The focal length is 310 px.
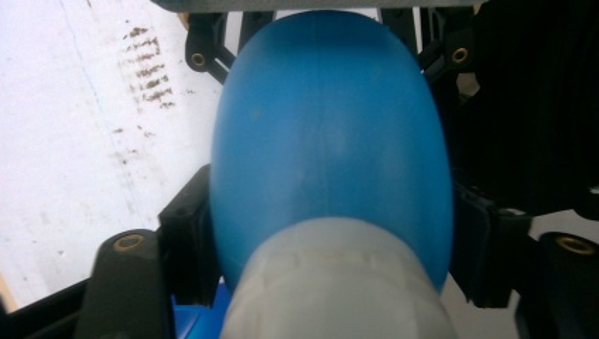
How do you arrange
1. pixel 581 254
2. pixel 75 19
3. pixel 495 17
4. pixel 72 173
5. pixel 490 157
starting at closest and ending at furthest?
1. pixel 581 254
2. pixel 75 19
3. pixel 72 173
4. pixel 495 17
5. pixel 490 157

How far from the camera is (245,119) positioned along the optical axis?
0.073 m

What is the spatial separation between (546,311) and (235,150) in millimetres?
75

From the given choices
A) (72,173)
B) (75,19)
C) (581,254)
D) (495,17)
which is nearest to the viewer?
(581,254)

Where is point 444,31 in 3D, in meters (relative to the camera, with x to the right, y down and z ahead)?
(0.042, -0.040, 0.089)

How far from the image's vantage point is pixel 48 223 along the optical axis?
1.108 ft

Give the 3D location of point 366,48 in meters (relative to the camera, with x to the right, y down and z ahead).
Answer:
(0.016, -0.030, 0.075)

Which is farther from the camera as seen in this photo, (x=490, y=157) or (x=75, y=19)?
(x=490, y=157)

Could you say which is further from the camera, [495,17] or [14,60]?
[495,17]

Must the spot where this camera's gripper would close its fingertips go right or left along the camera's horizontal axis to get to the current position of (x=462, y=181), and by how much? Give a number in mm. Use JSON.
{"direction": "right", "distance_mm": 37}

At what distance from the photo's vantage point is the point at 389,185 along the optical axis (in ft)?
0.221

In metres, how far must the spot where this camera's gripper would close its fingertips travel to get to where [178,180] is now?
0.234

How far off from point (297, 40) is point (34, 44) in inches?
12.92

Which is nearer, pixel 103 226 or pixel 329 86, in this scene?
pixel 329 86

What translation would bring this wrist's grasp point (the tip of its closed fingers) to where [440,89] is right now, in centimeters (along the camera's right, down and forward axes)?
(21.1, -13.3, 36.6)

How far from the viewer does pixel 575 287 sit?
5.7 centimetres

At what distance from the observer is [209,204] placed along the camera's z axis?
80 millimetres

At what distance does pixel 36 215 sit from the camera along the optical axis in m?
0.336

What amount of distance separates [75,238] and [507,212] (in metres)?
0.408

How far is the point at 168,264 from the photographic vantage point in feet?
0.233

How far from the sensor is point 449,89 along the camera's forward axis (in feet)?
1.582

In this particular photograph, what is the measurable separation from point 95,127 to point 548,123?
504 mm

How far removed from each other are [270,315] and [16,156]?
0.397 m

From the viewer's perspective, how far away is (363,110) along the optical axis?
69 mm

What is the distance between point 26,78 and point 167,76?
14.1 cm

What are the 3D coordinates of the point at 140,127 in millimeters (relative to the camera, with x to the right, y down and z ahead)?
(-154, -41, 295)

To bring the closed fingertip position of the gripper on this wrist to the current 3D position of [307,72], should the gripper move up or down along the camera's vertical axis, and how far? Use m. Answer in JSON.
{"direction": "up", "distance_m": 0.030}
